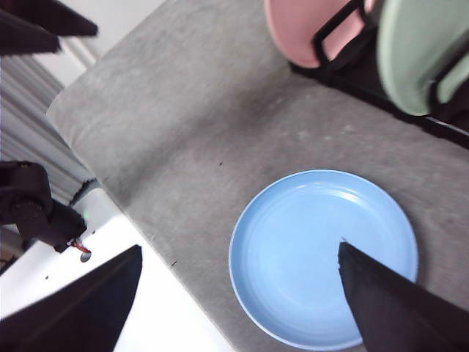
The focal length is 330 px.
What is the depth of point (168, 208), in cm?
49.3
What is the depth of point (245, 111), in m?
0.540
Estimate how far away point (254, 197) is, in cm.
45.0
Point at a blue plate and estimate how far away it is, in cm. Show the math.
Pixel: (293, 257)
Endpoints: (258, 326), (380, 188)
Size in pixels = √((380 - 258)² + (326 - 188)²) = 184 px
Physical size ≈ 20.0 cm
Distance from the camera = focal length · physical size / size in pixels = 330 · 20.0 / 184 = 35.9 cm
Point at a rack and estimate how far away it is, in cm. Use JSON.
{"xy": [440, 121], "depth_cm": 39.0}
